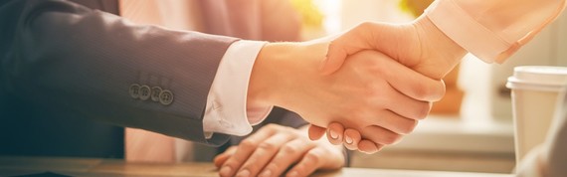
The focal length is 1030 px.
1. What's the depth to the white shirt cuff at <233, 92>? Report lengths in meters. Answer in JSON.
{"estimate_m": 1.001}
